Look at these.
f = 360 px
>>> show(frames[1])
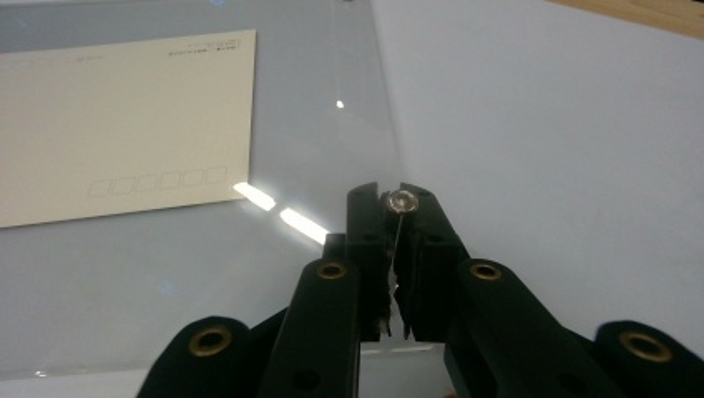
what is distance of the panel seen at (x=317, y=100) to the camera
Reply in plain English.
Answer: It's 19.0 cm away.
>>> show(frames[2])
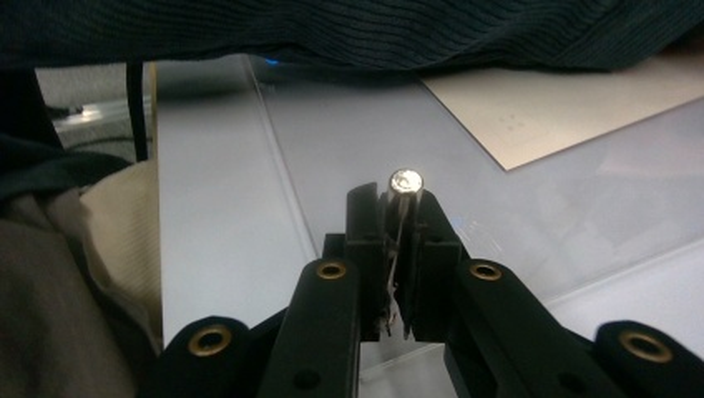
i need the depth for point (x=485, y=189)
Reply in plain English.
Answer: Depth: 15.0 cm.
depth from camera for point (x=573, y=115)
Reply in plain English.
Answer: 17.6 cm or so.
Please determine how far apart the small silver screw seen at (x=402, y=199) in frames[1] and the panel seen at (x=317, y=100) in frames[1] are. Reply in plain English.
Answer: Roughly 11.4 cm.
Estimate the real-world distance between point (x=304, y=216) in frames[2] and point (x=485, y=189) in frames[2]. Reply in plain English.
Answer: That's roughly 7.6 cm.
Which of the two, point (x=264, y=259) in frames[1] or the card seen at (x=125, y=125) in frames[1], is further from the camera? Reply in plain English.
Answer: The card seen at (x=125, y=125) in frames[1] is more distant.
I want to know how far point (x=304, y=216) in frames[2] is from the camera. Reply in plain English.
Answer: Somewhere near 14.5 cm.
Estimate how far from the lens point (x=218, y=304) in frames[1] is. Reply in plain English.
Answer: Looks like 12.9 cm.
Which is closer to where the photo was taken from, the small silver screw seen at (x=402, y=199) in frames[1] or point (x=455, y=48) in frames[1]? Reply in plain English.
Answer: The small silver screw seen at (x=402, y=199) in frames[1], I think.
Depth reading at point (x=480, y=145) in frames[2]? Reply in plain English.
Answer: Somewhere near 16.6 cm.
